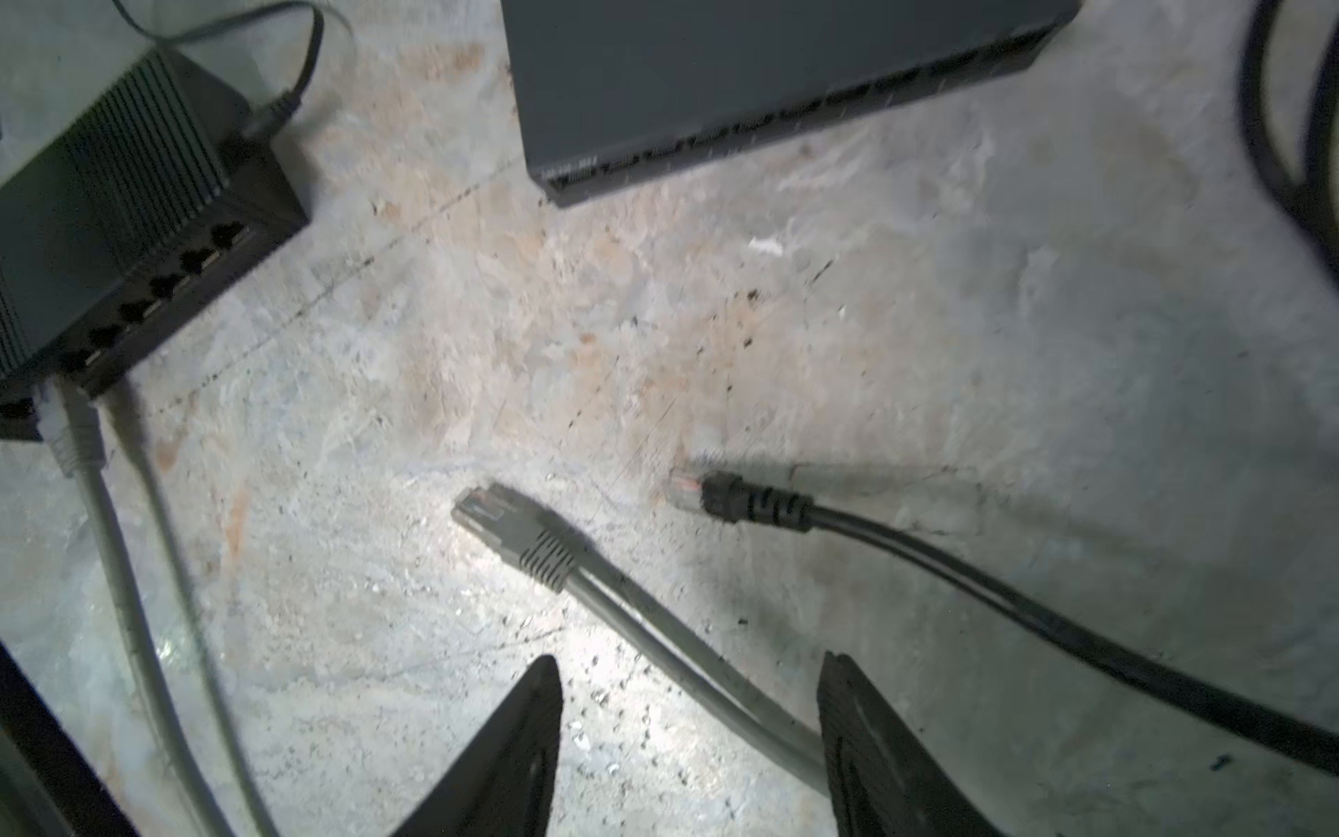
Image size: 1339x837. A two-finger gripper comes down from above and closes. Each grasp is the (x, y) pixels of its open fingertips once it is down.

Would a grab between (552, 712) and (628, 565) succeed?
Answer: No

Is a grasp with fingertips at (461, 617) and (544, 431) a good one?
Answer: Yes

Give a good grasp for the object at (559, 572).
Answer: [[493, 585], [545, 481]]

